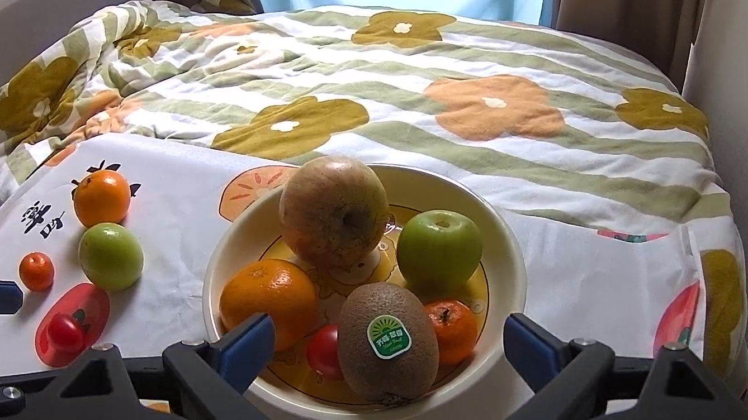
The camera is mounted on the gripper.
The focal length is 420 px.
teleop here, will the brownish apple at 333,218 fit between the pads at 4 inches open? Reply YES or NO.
YES.
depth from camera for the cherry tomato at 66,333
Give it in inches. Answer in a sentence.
The cherry tomato at 66,333 sits 9.2 inches from the camera.
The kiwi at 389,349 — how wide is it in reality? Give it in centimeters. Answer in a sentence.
The physical width of the kiwi at 389,349 comes out to 4.9 centimeters.
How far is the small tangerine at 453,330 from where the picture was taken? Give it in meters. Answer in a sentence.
The estimated depth of the small tangerine at 453,330 from the camera is 0.216 meters.
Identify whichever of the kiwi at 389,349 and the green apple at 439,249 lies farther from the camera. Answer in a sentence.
Out of the kiwi at 389,349 and the green apple at 439,249, the one further from the camera is the green apple.
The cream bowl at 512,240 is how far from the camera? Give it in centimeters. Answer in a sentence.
The cream bowl at 512,240 appears at a camera distance of 25.8 centimeters.
